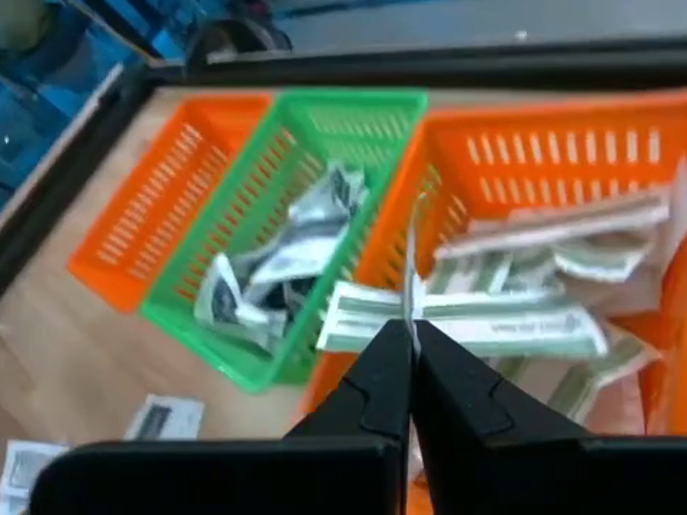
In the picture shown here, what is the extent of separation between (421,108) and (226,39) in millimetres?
340

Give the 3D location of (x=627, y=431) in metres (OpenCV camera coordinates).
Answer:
(0.093, 0.057, 0.146)

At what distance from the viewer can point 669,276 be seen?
5.98 inches

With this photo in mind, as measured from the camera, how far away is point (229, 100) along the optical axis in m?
0.316

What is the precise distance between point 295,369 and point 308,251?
0.064 m

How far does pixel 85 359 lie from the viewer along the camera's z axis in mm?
360

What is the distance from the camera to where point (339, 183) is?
28.5 centimetres

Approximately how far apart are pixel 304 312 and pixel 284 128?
0.466 ft

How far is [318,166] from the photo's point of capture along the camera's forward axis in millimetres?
302

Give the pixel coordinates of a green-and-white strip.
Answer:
(407, 288)

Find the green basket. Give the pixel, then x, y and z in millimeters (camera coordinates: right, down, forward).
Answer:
(334,130), at (-5, -75, 273)

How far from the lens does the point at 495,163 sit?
0.651 ft

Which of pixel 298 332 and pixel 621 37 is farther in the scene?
pixel 621 37

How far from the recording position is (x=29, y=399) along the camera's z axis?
37.2cm

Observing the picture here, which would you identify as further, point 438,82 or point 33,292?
point 33,292

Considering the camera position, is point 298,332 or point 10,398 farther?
point 10,398

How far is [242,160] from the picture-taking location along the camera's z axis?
271mm

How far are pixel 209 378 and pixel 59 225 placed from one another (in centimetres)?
34.3

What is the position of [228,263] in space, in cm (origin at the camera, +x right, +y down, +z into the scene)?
(-5.8, 0.3, 24.0)
